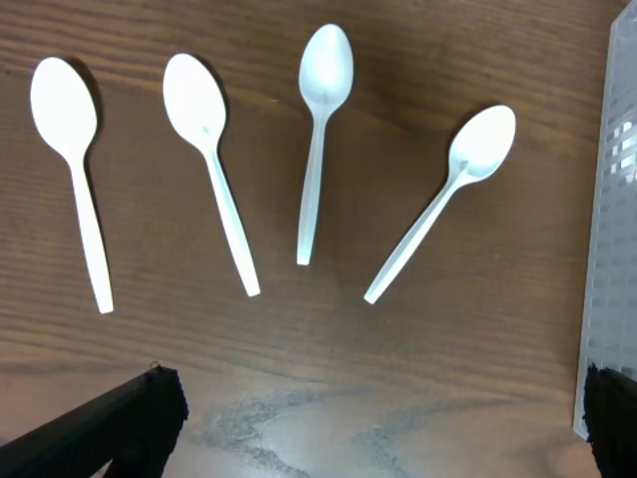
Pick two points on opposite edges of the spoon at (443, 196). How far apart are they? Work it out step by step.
Actual size ≈ 17.0 cm
Opposite edges: (366, 299), (509, 108)
Size in pixels = √((509 − 366)² + (299 − 108)²) = 239 px
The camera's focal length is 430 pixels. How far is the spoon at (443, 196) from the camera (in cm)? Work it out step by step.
Depth = focal length × actual size / size in pixels = 430 × 17.0 / 239 = 30.6 cm
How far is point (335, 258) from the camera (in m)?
0.297
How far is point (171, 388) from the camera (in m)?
0.095
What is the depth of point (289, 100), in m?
0.309
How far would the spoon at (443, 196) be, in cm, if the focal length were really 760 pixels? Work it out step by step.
Depth = focal length × actual size / size in pixels = 760 × 17.0 / 239 = 54.1 cm
